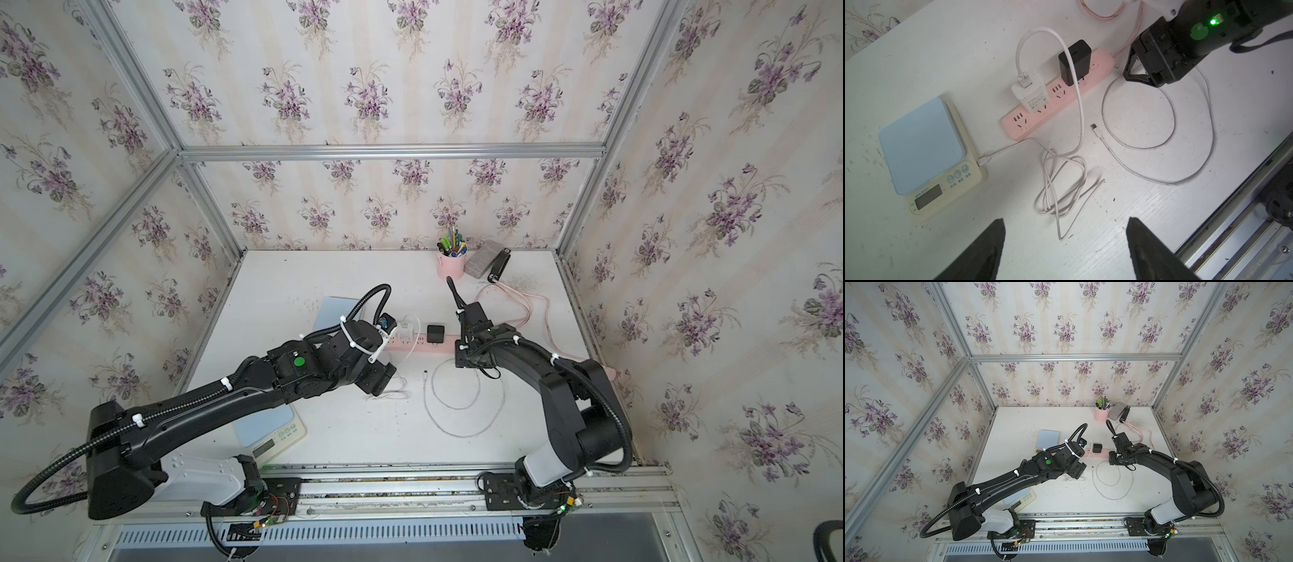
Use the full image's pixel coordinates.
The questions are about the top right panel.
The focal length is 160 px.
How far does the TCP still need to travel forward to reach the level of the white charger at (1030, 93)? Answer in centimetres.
The white charger at (1030, 93): 16.3 cm.
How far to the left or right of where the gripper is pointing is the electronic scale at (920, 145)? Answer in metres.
About 0.253 m to the left.
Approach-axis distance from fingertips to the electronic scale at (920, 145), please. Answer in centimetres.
Around 17.5 cm forward.
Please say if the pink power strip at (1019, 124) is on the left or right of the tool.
Pretty sure it's left.
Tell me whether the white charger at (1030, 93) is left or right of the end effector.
Confirmed: left.
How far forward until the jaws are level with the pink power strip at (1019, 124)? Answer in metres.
0.193 m more.
